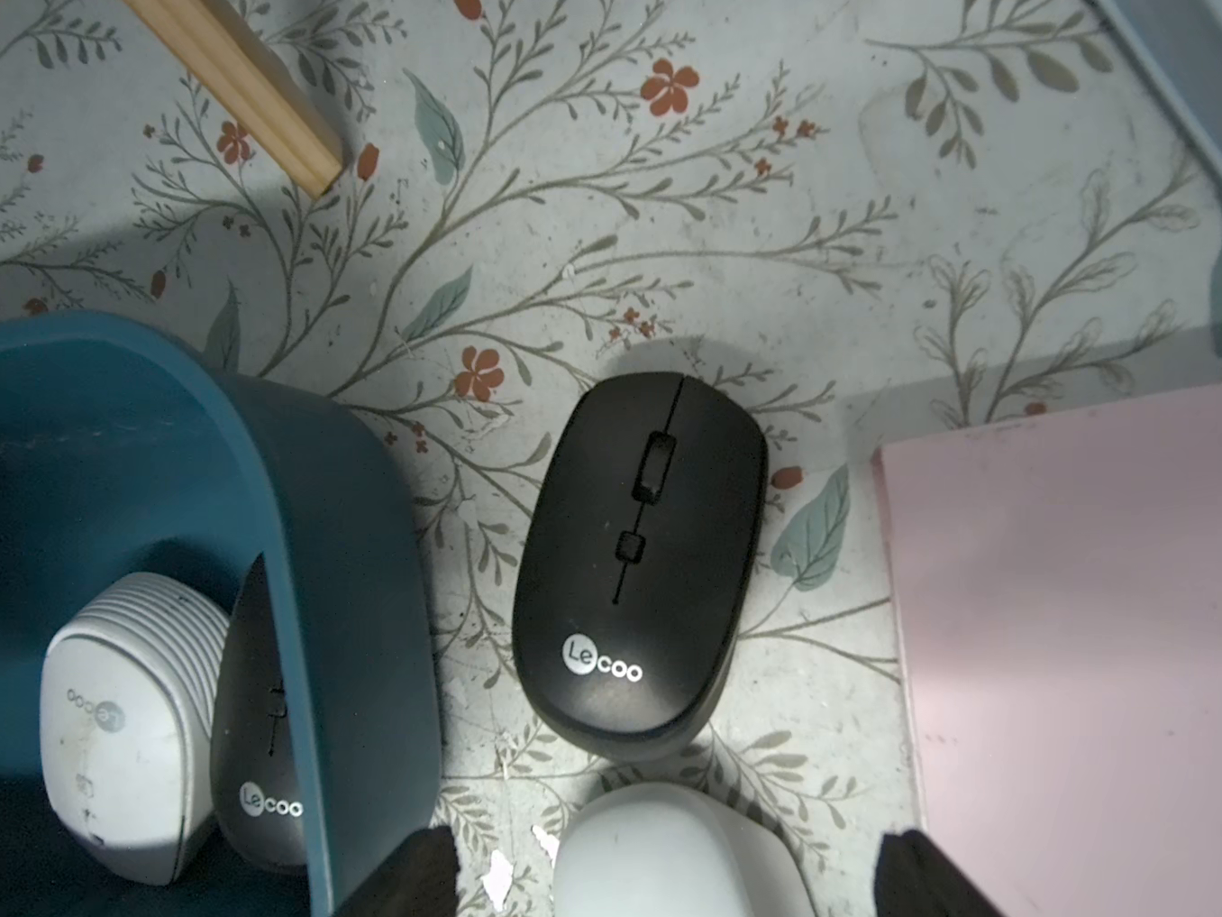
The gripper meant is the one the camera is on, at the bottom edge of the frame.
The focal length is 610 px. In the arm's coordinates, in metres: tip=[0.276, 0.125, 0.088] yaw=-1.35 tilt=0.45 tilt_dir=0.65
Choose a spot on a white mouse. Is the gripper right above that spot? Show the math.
White mouse: at (683, 912)
Where the gripper would land: (732, 689)
Error right in the picture ~ -0.009 m
Error up in the picture ~ -0.046 m
Picture right, in the arm's axes = (cos(yaw), sin(yaw)) = (cos(-1.35), sin(-1.35)) = (0.219, -0.976)
Picture up, in the arm's axes = (-sin(yaw), cos(yaw)) = (0.976, 0.219)
Move = error right * picture right + error up * picture up = -0.009 * (0.219, -0.976) + (-0.046) * (0.976, 0.219) = (-0.047, -0.001) m
Target = tip + move = (0.276, 0.125) + (-0.047, -0.001) = (0.229, 0.124) m
Length of the move = sqrt((-0.047)**2 + (-0.001)**2) = 0.047 m
Lined up (within 0.02 m)? 0.047 >= 0.02, so no
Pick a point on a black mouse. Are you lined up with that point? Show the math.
Black mouse: at (641, 543)
Where the gripper would land: (732, 689)
Error right in the picture ~ -0.020 m
Error up in the picture ~ 0.041 m
Picture right, in the arm's axes = (cos(yaw), sin(yaw)) = (cos(-1.35), sin(-1.35)) = (0.219, -0.976)
Picture up, in the arm's axes = (-sin(yaw), cos(yaw)) = (0.976, 0.219)
Move = error right * picture right + error up * picture up = -0.020 * (0.219, -0.976) + 0.041 * (0.976, 0.219) = (0.036, 0.028) m
Target = tip + move = (0.276, 0.125) + (0.036, 0.028) = (0.312, 0.153) m
Length of the move = sqrt(0.036**2 + 0.028**2) = 0.046 m
Lined up (within 0.02 m)? 0.046 >= 0.02, so no
